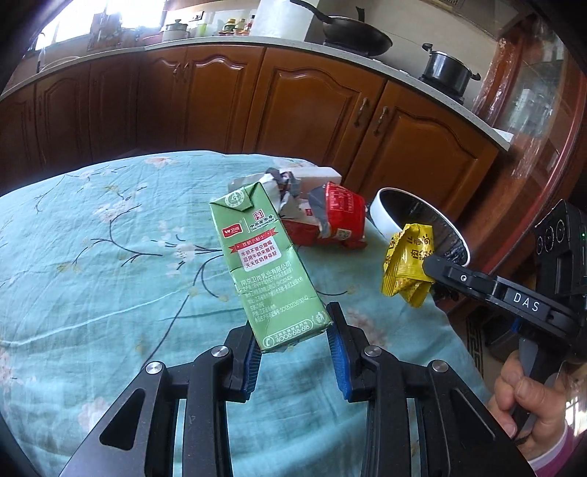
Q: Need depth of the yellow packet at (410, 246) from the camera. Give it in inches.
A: ~6.5in
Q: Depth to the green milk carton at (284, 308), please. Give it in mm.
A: ~85mm
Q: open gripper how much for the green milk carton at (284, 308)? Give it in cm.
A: ~2.8cm
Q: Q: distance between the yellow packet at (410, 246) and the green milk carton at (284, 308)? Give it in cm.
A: ~12.7cm
